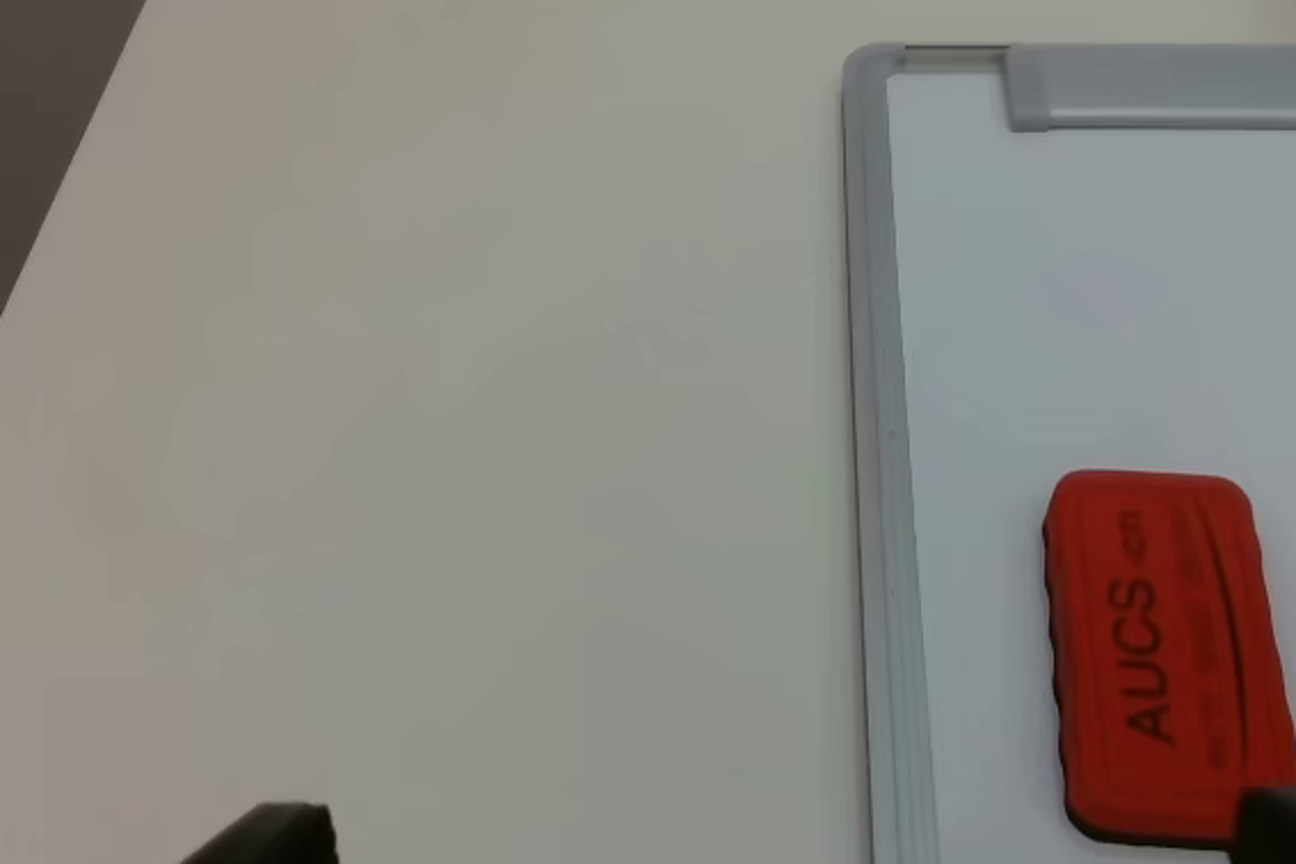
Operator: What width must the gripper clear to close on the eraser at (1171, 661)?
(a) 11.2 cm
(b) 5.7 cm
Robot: (b) 5.7 cm
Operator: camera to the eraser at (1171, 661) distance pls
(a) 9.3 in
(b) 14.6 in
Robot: (b) 14.6 in
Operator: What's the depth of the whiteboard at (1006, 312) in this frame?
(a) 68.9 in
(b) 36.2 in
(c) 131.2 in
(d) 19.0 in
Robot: (d) 19.0 in
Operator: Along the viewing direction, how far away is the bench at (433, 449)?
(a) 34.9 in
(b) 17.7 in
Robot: (b) 17.7 in
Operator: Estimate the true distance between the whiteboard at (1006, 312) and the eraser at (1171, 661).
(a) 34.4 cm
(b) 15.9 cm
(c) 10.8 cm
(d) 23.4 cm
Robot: (b) 15.9 cm
